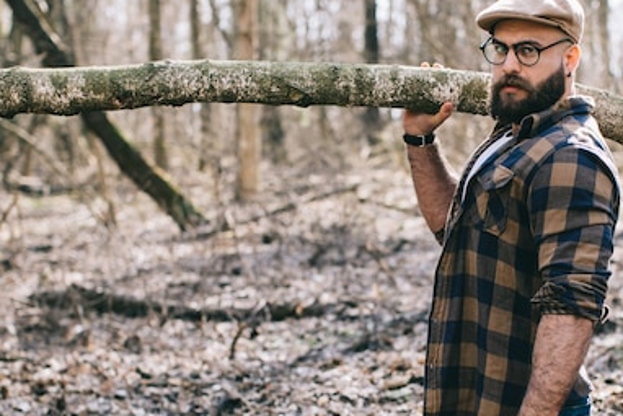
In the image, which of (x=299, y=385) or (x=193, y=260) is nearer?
(x=299, y=385)

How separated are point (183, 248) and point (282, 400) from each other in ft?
18.5

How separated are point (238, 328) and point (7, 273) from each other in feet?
14.9

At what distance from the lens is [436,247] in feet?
35.2

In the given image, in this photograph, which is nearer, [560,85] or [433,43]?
[560,85]

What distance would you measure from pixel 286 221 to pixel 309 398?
6558mm

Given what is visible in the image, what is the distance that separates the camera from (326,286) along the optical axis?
8878mm

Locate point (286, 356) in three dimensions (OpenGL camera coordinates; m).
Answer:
(-0.21, -1.26, -6.81)

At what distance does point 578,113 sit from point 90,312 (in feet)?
21.1

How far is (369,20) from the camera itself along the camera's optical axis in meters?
23.4

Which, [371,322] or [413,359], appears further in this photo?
[371,322]

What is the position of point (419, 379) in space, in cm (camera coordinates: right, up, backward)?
(82, -130, -598)

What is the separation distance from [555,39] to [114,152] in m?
9.96

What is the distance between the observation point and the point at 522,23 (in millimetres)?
2611

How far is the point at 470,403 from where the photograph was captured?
2.65 metres

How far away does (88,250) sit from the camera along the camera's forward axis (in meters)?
11.6

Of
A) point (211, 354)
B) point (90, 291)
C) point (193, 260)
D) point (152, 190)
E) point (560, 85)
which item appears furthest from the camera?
point (152, 190)

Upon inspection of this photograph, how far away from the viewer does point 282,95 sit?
352 cm

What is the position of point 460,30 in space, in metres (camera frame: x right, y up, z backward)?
(2.45, 2.91, -13.24)

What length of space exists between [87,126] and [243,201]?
3.09 metres

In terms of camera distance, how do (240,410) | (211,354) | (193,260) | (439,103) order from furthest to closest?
(193,260) → (211,354) → (240,410) → (439,103)

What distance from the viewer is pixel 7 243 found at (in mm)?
11394

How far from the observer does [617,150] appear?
47.6 ft
